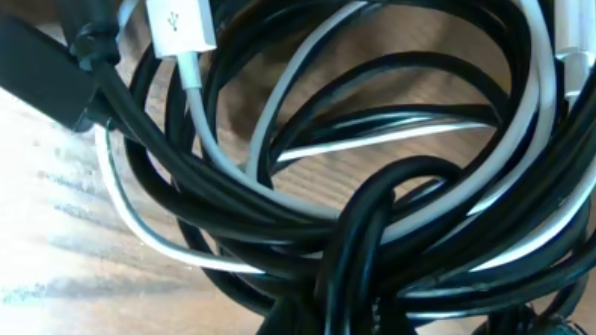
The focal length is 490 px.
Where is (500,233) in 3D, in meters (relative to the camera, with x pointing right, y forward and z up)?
(0.038, 0.090, -0.012)

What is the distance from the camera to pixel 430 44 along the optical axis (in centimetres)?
17.0

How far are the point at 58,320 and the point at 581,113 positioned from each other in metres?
0.175

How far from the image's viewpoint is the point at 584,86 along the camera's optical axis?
0.295ft

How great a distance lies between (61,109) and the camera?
0.350 ft

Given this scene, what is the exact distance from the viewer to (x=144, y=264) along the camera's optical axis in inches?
7.04

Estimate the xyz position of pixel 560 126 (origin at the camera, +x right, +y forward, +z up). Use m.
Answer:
(0.052, 0.092, 0.008)

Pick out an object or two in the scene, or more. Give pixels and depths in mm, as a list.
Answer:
- small white plug [577,8]: 93 mm
- white USB plug [178,8]: 108 mm

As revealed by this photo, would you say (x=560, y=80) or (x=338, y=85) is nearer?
(x=560, y=80)

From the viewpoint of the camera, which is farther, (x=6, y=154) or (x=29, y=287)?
(x=29, y=287)

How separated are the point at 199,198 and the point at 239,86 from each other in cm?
5.8

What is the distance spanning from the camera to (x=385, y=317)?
0.259ft

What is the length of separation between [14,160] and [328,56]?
0.096 meters

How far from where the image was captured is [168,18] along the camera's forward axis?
109 mm

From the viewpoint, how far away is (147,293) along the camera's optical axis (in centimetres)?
18.7

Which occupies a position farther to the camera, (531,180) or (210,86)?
(210,86)

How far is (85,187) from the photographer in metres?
0.154

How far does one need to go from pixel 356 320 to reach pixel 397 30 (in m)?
0.109
